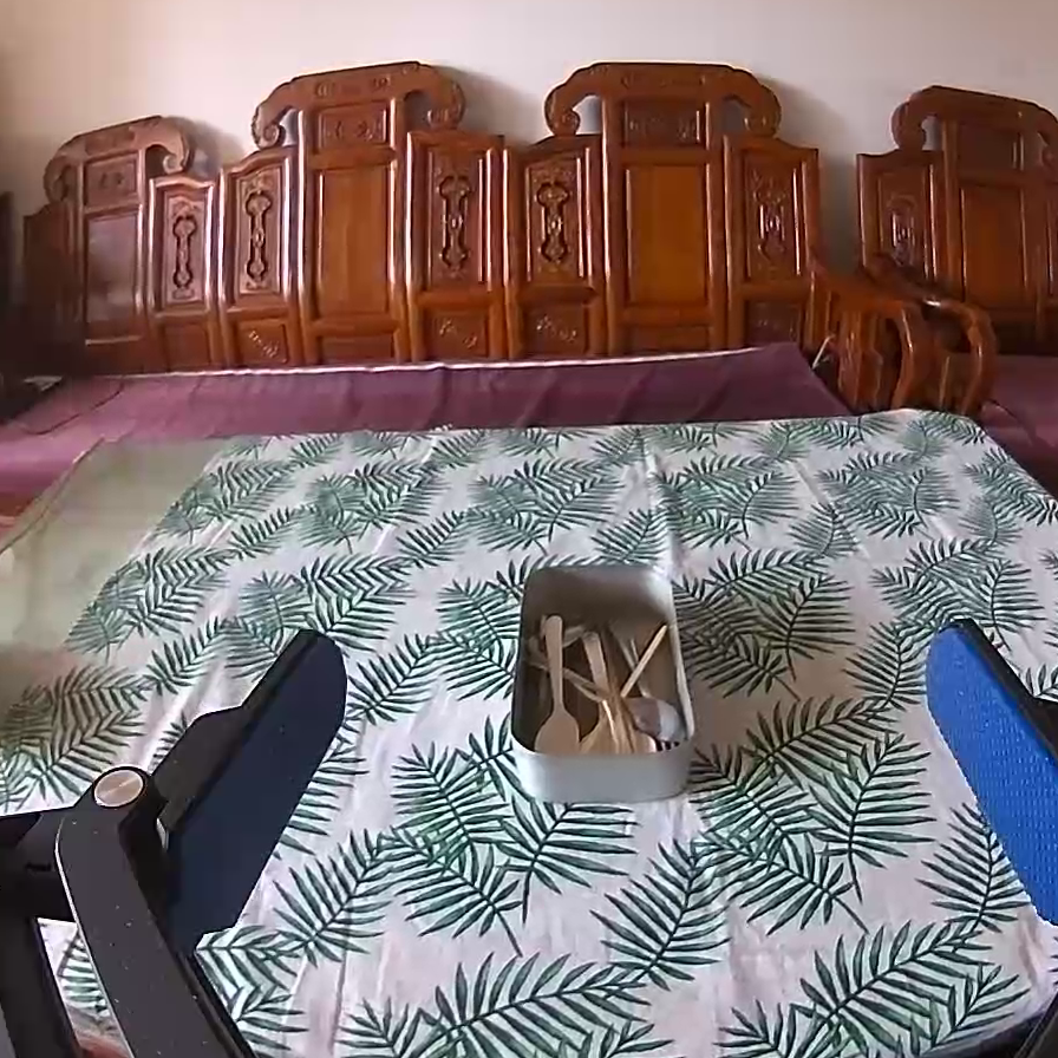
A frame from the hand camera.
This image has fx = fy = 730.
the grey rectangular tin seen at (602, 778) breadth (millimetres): 136
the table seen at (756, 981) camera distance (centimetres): 32.0
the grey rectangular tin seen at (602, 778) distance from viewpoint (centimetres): 43.3
